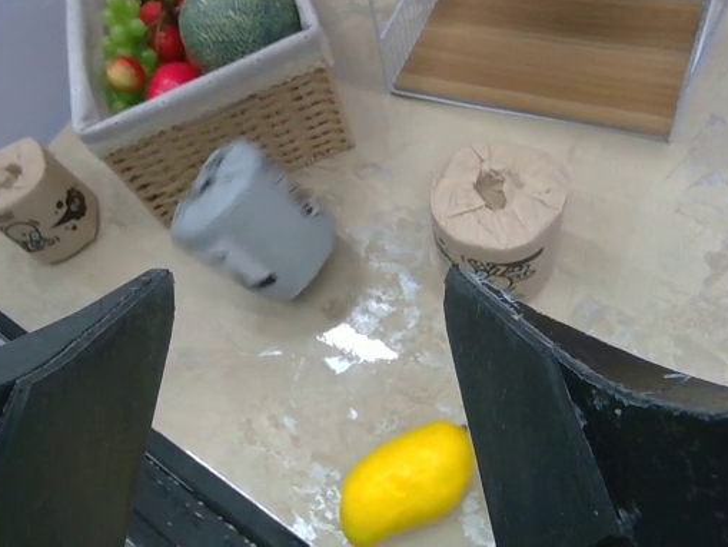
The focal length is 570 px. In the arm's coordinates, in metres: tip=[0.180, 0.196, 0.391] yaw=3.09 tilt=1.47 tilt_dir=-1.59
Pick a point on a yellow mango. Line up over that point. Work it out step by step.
Yellow mango: at (412, 478)
Spot straight below the gripper: (434, 473)
Offset right in the image: about -0.016 m
Offset up in the image: about -0.004 m
Image right, in the arm's axes = (cos(yaw), sin(yaw)) = (cos(3.09), sin(3.09)) = (-0.999, 0.052)
Image up, in the arm's axes = (-sin(yaw), cos(yaw)) = (-0.052, -0.999)
Move = offset right * image right + offset up * image up = -0.016 * (-0.999, 0.052) + (-0.004) * (-0.052, -0.999) = (0.016, 0.003) m
New position = tip + move = (0.180, 0.196) + (0.016, 0.003) = (0.196, 0.199) m
Length of the move = sqrt(0.016^2 + 0.003^2) = 0.016 m
Lined up before the move (within 0.02 m)? 0.016 < 0.02, so yes
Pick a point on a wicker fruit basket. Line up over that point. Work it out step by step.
Wicker fruit basket: at (273, 96)
Spot straight below the gripper: (434, 473)
Offset right in the image: about -0.110 m
Offset up in the image: about 0.335 m
Image right, in the arm's axes = (cos(yaw), sin(yaw)) = (cos(3.09), sin(3.09)) = (-0.999, 0.052)
Image up, in the arm's axes = (-sin(yaw), cos(yaw)) = (-0.052, -0.999)
Move = offset right * image right + offset up * image up = -0.110 * (-0.999, 0.052) + 0.335 * (-0.052, -0.999) = (0.092, -0.340) m
New position = tip + move = (0.180, 0.196) + (0.092, -0.340) = (0.272, -0.144) m
Length of the move = sqrt(0.092^2 + (-0.340)^2) = 0.352 m
Lined up before the move (within 0.02 m)? 0.352 >= 0.02, so no
